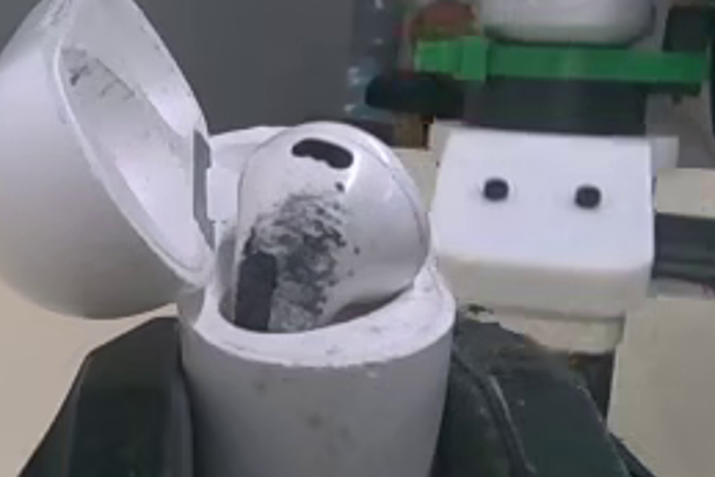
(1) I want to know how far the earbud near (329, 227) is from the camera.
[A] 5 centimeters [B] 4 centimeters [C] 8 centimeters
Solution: [C]
